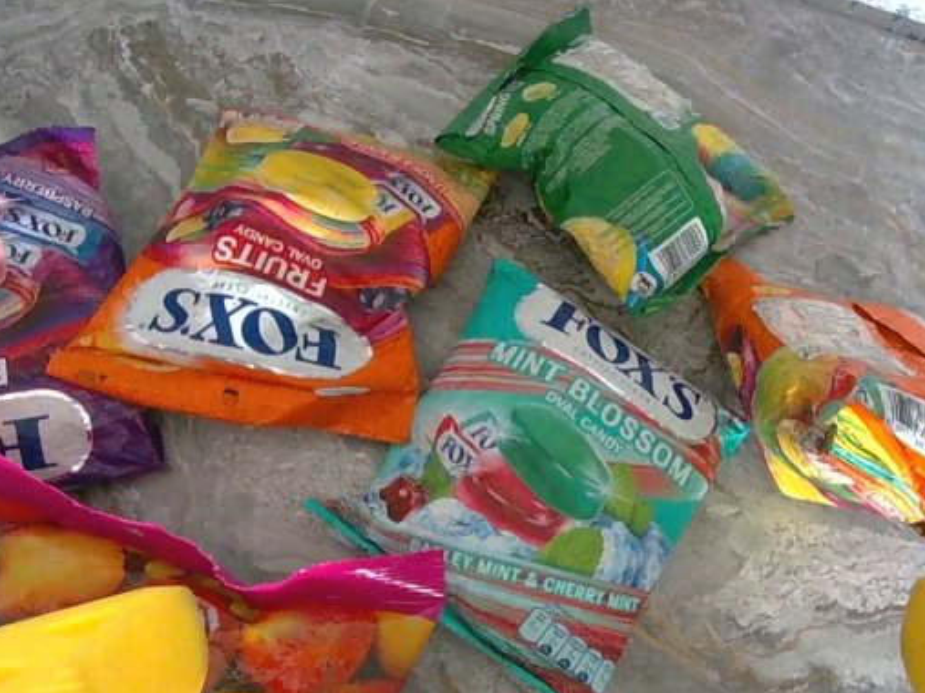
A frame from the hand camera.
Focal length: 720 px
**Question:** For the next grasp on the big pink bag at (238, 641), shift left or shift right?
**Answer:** left

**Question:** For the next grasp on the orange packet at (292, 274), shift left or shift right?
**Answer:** left

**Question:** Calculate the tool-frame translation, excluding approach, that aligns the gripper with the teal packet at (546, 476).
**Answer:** 0.1 cm left / 8.2 cm down

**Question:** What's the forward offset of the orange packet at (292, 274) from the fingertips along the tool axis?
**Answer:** around 20.3 cm

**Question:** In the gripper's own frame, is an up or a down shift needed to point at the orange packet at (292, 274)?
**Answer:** down

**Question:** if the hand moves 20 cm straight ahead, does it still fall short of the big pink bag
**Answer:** no

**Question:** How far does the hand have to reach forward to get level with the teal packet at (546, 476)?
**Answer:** around 14.7 cm

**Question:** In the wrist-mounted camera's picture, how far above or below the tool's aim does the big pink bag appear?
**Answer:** 10.0 cm down

